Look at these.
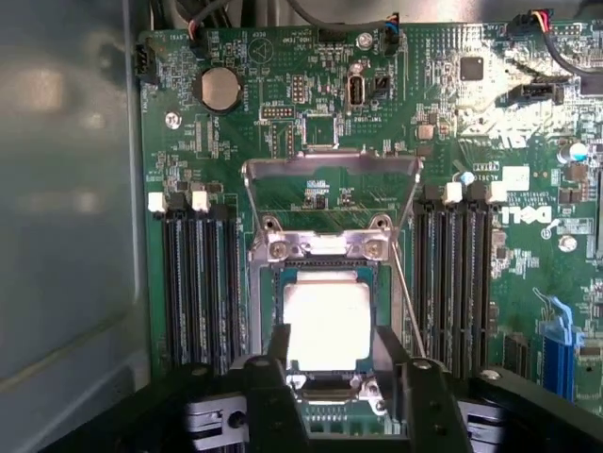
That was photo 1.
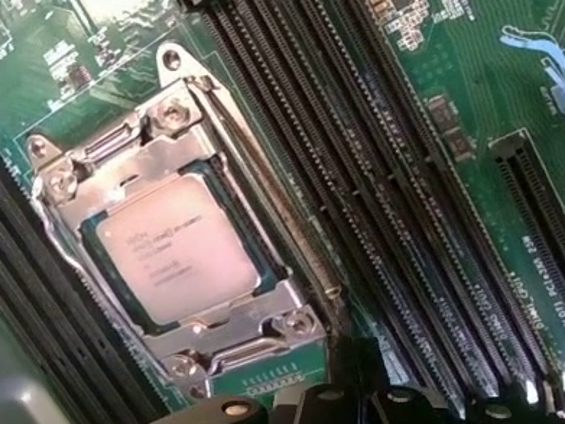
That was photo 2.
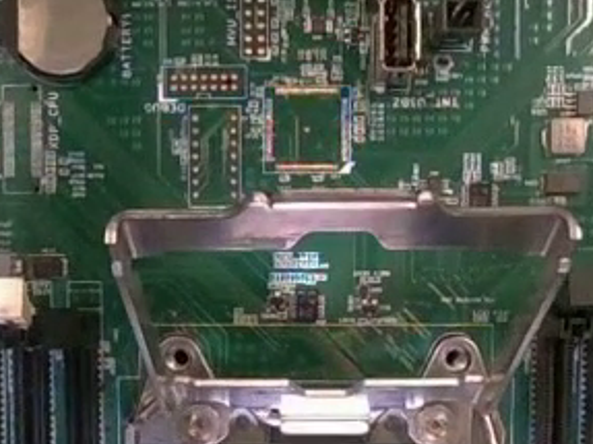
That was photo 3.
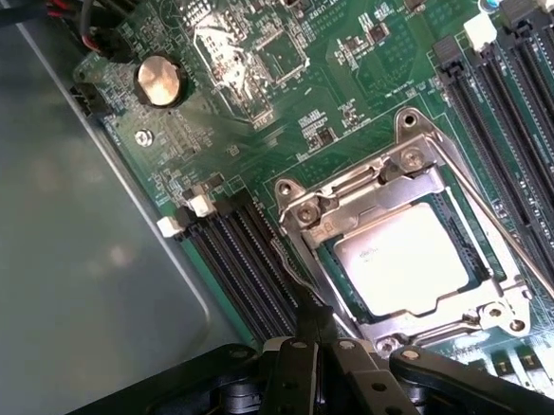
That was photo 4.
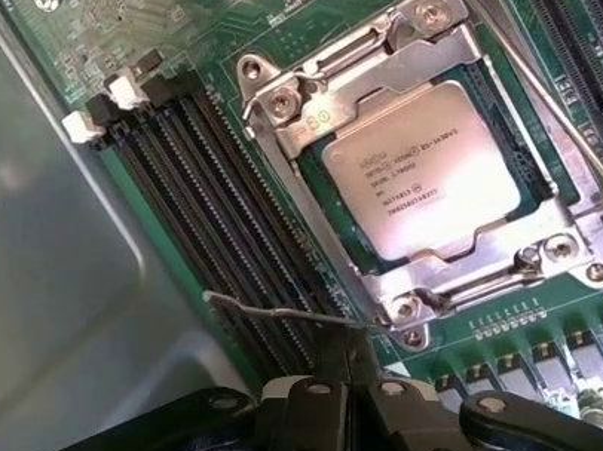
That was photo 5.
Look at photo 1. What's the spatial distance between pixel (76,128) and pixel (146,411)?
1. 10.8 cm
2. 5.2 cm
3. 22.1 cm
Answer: 1. 10.8 cm
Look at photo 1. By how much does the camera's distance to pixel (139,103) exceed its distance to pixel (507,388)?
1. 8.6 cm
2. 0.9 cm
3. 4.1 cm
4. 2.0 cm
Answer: 1. 8.6 cm
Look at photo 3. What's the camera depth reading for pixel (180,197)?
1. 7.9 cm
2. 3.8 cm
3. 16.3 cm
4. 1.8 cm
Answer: 3. 16.3 cm
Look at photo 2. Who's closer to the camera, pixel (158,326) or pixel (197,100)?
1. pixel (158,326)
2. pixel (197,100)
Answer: 2. pixel (197,100)
